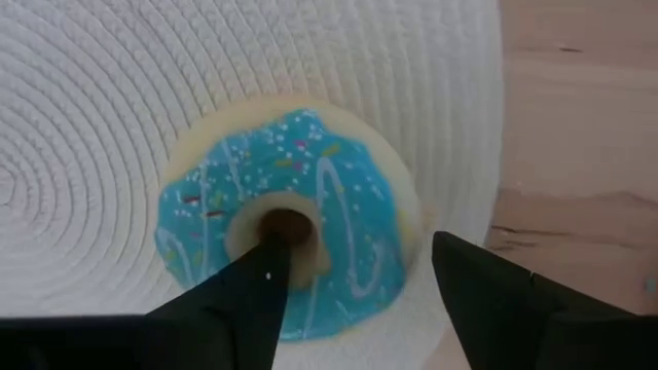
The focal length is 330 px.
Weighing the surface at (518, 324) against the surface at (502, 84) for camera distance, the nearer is the surface at (518, 324).
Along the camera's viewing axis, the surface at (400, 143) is 11.1cm out.
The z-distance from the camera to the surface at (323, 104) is 10.9cm.
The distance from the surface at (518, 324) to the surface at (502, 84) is 7.2cm.
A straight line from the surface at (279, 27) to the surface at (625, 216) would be 13.2cm long.
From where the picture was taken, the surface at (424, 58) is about 10.2cm away.
